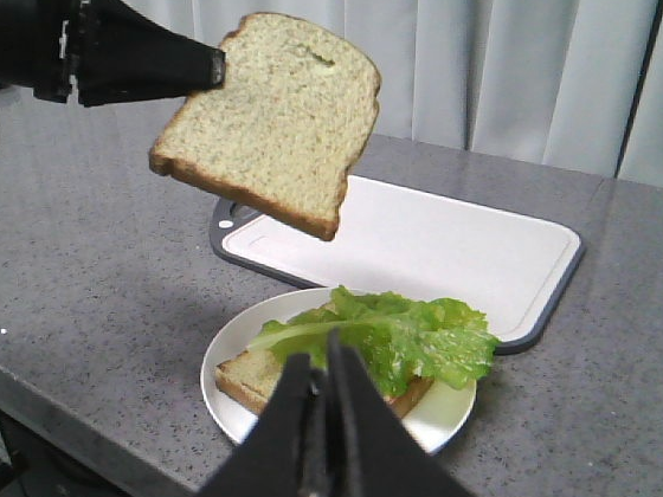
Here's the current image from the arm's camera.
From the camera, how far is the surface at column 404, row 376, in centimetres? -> The estimated depth of the surface at column 404, row 376 from the camera is 37.2 centimetres.
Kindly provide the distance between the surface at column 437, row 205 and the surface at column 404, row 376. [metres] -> A straight line from the surface at column 437, row 205 to the surface at column 404, row 376 would be 0.323 metres long.
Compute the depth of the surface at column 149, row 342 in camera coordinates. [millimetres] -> The z-distance from the camera to the surface at column 149, row 342 is 450 millimetres.
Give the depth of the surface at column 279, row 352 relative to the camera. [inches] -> From the viewpoint of this photo, the surface at column 279, row 352 is 15.1 inches away.
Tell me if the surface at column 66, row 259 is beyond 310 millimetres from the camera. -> Yep.
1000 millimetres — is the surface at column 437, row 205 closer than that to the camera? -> Yep.
